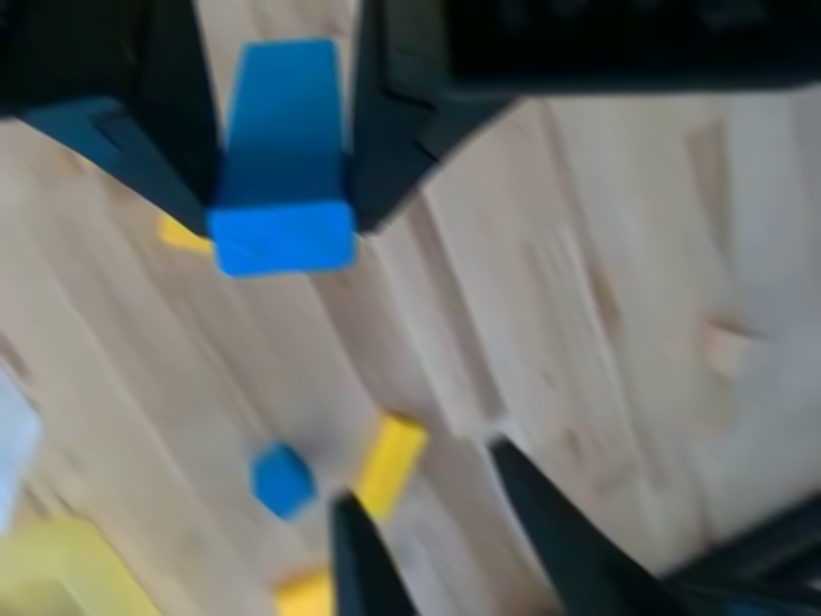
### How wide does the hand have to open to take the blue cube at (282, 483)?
I'd put it at 3.9 centimeters.

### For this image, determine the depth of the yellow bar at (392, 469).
38.8 centimeters.

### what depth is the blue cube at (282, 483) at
Depth: 36.0 centimeters.

